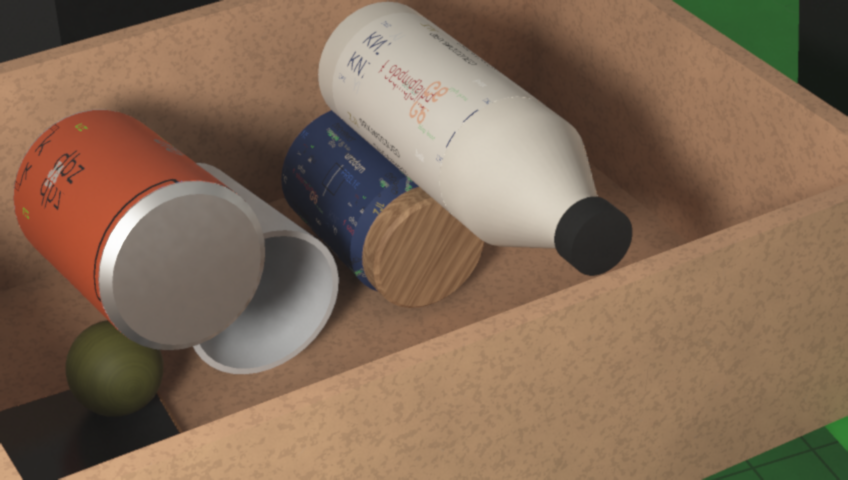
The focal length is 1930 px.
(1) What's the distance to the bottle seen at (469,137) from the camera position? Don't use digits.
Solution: eighty-two centimetres
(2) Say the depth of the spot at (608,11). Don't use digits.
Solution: ninety-seven centimetres
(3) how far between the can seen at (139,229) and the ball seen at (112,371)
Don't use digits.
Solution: nine centimetres
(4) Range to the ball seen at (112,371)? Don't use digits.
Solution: eighty-three centimetres
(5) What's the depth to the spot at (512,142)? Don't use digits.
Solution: eighty-one centimetres
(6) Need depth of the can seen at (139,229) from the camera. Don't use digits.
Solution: seventy-seven centimetres
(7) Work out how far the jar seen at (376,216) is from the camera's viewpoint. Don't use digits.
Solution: ninety centimetres
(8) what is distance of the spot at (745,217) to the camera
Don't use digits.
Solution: ninety-one centimetres
